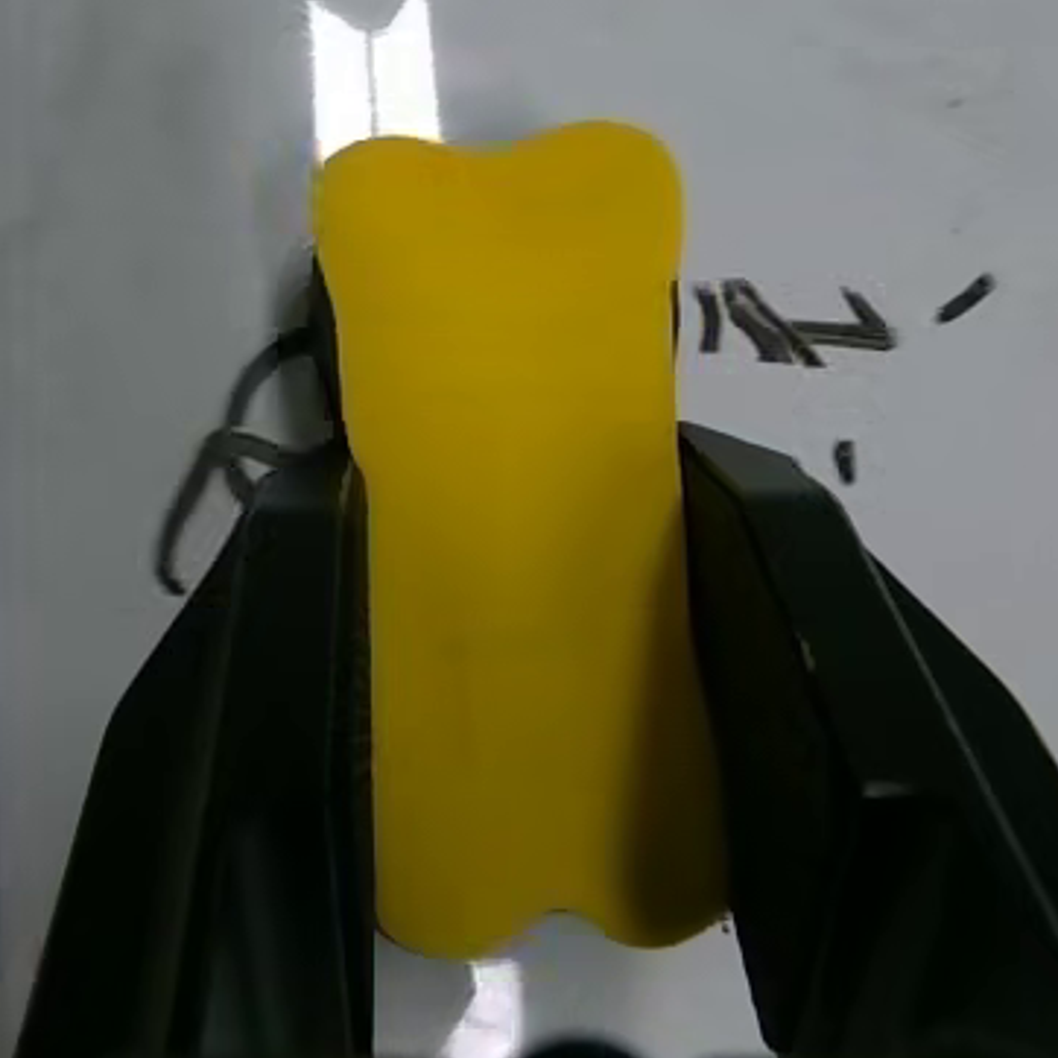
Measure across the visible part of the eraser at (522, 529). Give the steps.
Physical span ≈ 6.1 cm
Endpoints: (493, 143), (552, 913)
Apparent span = √((552 - 493)² + (913 - 143)²) = 772 px
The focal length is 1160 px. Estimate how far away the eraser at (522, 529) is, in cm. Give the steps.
Depth = focal length × physical span / apparent span = 1160 × 6.1 / 772 = 9.2 cm
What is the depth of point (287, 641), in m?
0.07
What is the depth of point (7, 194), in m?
0.10
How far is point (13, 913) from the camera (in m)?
0.09
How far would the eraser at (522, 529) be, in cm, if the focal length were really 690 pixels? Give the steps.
Depth = focal length × physical span / apparent span = 690 × 6.1 / 772 = 5.5 cm
